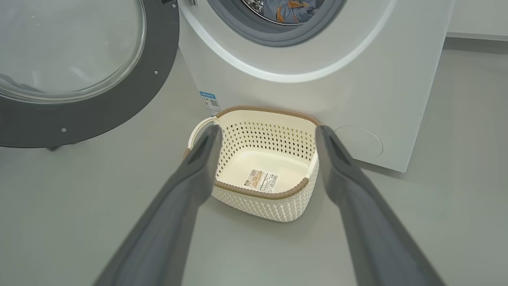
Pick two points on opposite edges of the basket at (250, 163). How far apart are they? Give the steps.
Actual size ~ 25.7 cm
Edge pixels: (240, 210), (264, 107)
Size in the image = sqrt((264 - 240)**2 + (210 - 107)**2) = 106 px
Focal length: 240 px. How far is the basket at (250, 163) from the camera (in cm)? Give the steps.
Depth = focal length * actual size / size in the image = 240 * 25.7 / 106 = 58.2 cm
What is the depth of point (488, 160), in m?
0.548
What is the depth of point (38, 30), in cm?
36.8
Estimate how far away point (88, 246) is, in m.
0.573
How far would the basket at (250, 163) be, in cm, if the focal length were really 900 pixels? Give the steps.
Depth = focal length * actual size / size in the image = 900 * 25.7 / 106 = 218.2 cm
